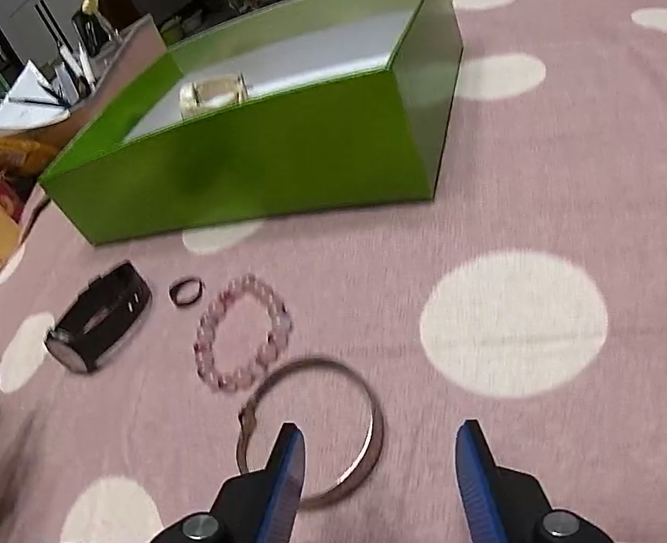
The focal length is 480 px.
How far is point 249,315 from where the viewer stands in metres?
0.227

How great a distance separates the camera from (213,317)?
0.233 metres

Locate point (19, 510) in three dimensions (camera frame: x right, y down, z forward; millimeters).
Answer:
(-183, 128, 201)

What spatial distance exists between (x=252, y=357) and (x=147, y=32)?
54.2 centimetres

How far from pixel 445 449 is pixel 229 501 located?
8.6cm

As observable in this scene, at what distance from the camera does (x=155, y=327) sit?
0.251m

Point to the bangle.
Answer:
[312, 430]

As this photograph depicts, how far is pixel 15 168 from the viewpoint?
1.643 ft

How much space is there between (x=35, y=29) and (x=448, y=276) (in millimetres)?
3242

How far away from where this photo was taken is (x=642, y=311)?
0.150m

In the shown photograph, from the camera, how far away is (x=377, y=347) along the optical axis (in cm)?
18.6

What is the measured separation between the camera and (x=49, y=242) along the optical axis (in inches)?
16.20

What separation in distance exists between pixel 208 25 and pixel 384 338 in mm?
3566

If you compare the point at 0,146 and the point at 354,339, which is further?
the point at 0,146

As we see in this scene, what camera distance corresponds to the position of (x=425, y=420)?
0.516 feet

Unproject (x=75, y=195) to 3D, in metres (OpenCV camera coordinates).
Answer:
(-0.185, -0.057, 0.302)

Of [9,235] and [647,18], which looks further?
[9,235]

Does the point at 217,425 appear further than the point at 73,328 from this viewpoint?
No
